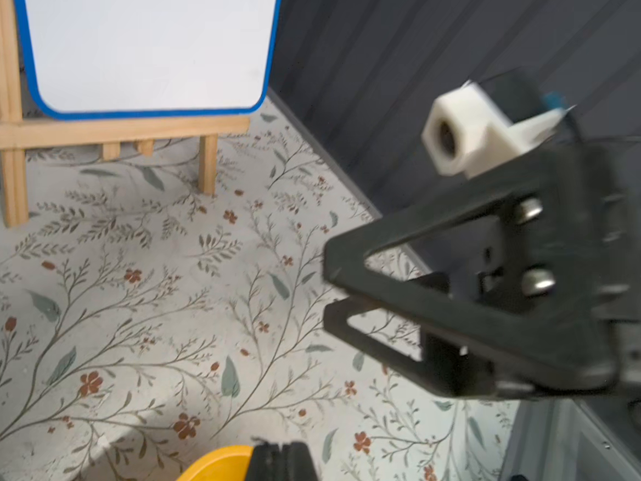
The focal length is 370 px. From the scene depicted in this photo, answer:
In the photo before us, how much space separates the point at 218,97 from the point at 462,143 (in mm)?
238

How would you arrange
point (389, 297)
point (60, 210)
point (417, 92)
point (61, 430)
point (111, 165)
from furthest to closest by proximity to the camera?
point (417, 92) > point (111, 165) > point (60, 210) > point (61, 430) > point (389, 297)

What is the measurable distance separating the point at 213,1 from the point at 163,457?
32.9cm

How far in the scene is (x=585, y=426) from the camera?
54.2 centimetres

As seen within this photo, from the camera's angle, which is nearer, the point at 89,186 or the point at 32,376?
the point at 32,376

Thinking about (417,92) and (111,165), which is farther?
(417,92)

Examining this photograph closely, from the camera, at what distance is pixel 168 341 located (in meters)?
0.289

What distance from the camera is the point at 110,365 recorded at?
0.839 ft

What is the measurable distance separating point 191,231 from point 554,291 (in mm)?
321

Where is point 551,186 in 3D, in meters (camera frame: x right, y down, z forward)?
(0.065, -0.014, 0.115)

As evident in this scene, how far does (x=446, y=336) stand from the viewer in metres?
0.116

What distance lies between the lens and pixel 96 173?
337 millimetres

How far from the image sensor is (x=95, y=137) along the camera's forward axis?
0.856ft

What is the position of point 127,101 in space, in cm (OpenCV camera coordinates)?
(-15.6, -10.4, 28.2)

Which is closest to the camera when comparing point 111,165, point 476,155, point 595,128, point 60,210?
point 476,155

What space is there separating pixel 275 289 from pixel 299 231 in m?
0.092

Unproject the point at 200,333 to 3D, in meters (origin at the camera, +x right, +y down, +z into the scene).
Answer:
(-0.105, 0.076, 0.308)

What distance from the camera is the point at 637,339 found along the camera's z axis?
114 millimetres

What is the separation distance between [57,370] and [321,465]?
21.7 cm

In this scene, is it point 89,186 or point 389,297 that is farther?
point 89,186

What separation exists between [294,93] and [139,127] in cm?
40.7

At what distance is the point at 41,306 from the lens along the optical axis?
0.823 feet

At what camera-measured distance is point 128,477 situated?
8.92 inches
